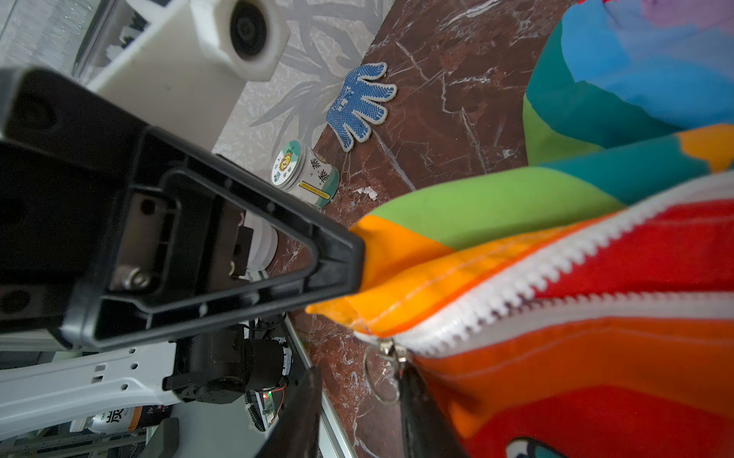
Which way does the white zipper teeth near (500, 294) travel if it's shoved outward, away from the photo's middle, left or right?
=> Right
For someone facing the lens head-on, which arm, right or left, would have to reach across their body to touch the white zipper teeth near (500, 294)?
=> Right
